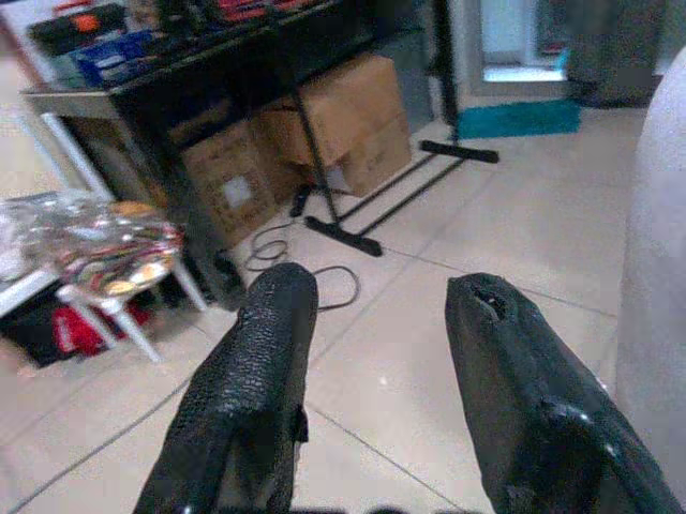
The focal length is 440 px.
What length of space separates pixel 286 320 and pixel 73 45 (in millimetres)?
1485

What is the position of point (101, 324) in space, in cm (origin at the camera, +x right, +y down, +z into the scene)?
(-69.6, 19.3, 122.2)

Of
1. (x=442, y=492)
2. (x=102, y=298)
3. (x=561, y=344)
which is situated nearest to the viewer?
(x=561, y=344)

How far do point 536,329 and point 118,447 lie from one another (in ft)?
3.871

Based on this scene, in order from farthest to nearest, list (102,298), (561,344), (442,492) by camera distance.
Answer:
(102,298), (442,492), (561,344)

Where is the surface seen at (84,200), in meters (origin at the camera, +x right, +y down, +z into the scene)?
(-0.704, -0.147, 1.156)

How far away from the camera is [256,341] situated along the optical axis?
2.66 inches

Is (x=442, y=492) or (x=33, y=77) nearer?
(x=442, y=492)

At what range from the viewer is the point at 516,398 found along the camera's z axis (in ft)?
0.215

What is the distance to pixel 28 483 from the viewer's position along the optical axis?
99.3 cm

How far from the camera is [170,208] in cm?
110.6

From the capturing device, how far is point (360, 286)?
1.225 m

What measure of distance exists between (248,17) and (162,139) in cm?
38.9

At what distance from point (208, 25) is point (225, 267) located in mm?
667

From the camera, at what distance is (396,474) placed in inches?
32.97

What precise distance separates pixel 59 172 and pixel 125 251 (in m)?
0.527

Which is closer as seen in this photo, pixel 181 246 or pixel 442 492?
pixel 442 492

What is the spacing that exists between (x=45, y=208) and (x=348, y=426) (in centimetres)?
91.6

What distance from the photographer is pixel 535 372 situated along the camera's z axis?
6.4 cm

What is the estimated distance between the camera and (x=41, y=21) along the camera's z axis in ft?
3.864

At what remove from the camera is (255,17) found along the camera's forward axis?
1110mm

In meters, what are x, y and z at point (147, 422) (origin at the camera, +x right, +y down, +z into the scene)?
(-0.484, 0.397, 1.043)

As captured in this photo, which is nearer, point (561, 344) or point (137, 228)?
point (561, 344)
